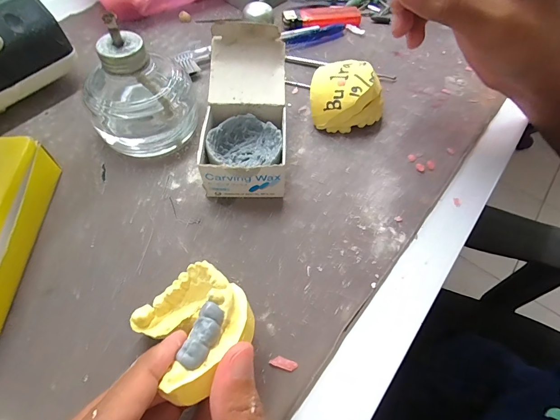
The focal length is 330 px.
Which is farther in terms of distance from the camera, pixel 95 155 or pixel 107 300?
pixel 95 155

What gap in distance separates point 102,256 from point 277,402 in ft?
0.437

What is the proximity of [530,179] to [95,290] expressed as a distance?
139.2 centimetres

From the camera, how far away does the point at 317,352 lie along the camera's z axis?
0.585 ft

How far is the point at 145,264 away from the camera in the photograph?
0.201m

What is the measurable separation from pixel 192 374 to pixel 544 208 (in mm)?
1457

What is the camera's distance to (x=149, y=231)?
0.699 feet

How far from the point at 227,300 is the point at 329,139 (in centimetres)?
16.0

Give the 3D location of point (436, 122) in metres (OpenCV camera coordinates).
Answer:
(0.131, -0.073, 0.273)

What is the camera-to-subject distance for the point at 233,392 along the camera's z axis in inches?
4.77

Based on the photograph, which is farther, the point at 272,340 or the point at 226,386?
the point at 272,340

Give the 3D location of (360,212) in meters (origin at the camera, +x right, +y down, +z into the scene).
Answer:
(0.055, 0.002, 0.225)

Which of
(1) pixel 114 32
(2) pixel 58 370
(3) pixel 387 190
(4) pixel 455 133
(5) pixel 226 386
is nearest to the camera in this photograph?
(5) pixel 226 386

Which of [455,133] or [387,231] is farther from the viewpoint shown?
[455,133]

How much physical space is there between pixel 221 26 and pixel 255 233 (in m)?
0.144

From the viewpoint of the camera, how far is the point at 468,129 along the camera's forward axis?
0.269 metres

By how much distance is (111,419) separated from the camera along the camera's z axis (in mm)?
104

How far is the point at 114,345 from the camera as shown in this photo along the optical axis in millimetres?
177

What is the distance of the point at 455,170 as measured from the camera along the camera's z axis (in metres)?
0.248

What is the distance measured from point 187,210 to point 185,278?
0.067 m

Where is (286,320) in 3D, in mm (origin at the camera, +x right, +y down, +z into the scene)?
(4, 63, 186)

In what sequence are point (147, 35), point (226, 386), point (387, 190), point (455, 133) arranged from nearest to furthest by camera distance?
point (226, 386), point (387, 190), point (455, 133), point (147, 35)

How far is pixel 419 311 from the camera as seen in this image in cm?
19.6
